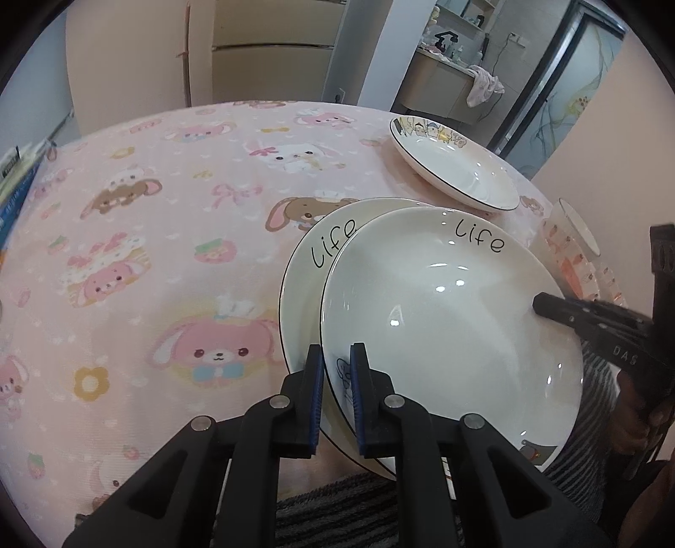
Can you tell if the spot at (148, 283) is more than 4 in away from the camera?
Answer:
yes
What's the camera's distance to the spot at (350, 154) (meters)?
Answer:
approximately 0.269 m
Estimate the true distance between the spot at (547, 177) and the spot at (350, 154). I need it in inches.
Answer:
approximately 24.6 in
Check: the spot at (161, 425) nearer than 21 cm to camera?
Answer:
yes
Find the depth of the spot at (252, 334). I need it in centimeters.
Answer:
approximately 14.9 cm
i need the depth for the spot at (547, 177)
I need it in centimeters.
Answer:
approximately 49.3 cm
